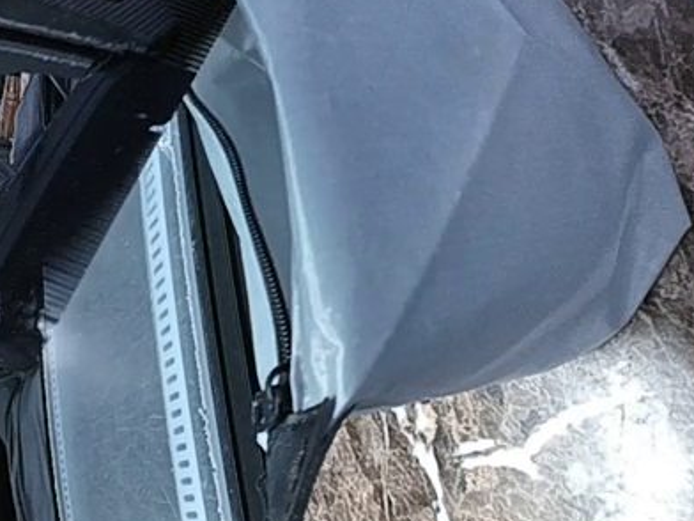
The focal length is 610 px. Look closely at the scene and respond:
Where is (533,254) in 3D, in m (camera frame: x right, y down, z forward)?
(0.035, -0.001, 0.110)

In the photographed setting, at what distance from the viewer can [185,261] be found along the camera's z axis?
14.09 inches

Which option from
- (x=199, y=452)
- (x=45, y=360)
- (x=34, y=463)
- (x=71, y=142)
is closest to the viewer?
(x=71, y=142)

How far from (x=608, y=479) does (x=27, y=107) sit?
78.8cm

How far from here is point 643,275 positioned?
0.140 meters

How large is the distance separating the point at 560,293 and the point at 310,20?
0.072 meters

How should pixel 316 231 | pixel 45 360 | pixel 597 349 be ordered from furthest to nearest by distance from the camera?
pixel 45 360 > pixel 597 349 > pixel 316 231

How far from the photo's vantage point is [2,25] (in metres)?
0.123

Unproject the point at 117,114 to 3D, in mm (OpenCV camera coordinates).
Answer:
(-51, -33, 126)

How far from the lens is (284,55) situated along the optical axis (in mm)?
105

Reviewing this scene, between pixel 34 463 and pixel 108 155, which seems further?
pixel 34 463

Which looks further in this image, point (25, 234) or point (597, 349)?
point (597, 349)

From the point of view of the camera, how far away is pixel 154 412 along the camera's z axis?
388 mm

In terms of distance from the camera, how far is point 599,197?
0.406 feet

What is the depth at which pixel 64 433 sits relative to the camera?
0.610 meters

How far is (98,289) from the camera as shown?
1.658ft

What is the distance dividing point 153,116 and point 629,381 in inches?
5.45

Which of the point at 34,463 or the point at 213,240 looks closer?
the point at 213,240

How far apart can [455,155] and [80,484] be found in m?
0.587

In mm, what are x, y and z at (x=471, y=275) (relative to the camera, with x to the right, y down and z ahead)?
(21, 3, 101)

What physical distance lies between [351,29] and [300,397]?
6.8 centimetres

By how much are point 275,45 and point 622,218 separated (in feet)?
0.279

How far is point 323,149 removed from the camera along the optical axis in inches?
3.87
